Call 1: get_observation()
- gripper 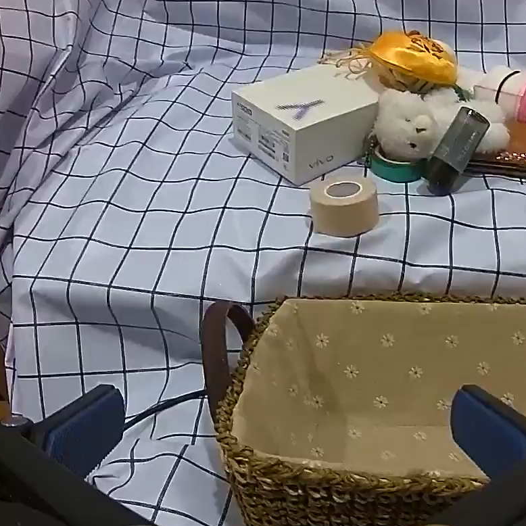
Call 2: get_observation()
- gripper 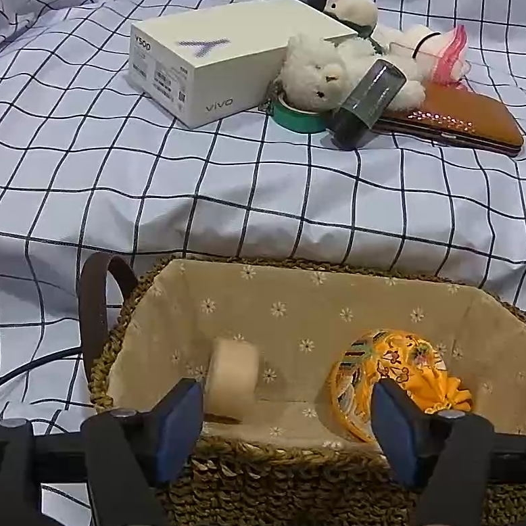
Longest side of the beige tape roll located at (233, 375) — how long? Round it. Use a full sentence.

The longest side of the beige tape roll located at (233, 375) is approximately 0.05 m.

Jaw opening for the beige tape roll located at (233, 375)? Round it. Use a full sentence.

The beige tape roll located at (233, 375) has a width of 0.03 m.

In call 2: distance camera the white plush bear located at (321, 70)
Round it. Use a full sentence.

The estimated depth of the white plush bear located at (321, 70) from the camera is 0.35 m.

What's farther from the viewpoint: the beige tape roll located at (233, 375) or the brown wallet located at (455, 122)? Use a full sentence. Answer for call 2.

Measured from the camera, the farther of the beige tape roll located at (233, 375) and the brown wallet located at (455, 122) is the brown wallet.

